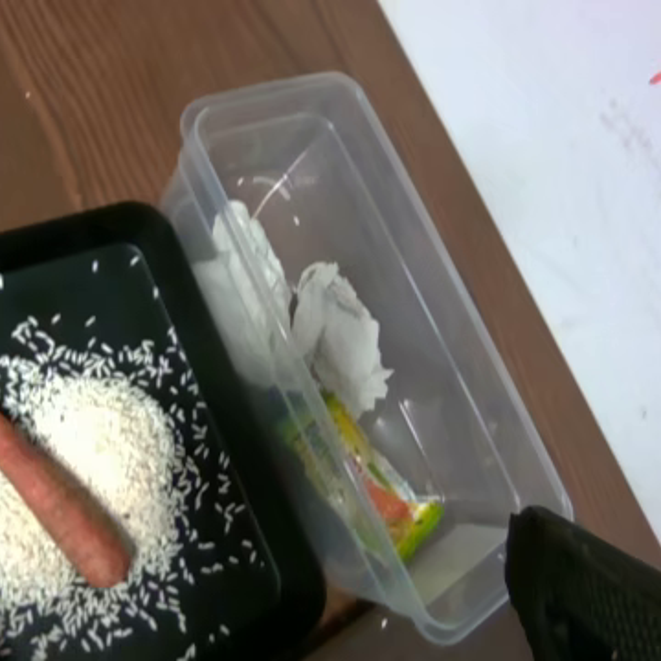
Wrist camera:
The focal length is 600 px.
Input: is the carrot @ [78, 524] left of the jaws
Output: Yes.
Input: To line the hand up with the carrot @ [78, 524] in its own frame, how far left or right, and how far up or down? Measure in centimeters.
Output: Left 9cm, down 16cm.
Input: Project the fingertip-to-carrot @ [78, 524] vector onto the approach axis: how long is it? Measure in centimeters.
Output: Roughly 17cm.
